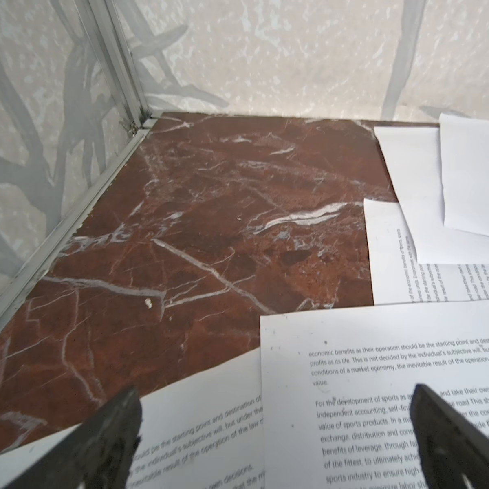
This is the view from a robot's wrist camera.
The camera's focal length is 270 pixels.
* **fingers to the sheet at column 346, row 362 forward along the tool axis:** 67 mm
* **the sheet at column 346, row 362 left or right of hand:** Right
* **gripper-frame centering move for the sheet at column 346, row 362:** 48 mm to the right and 59 mm down
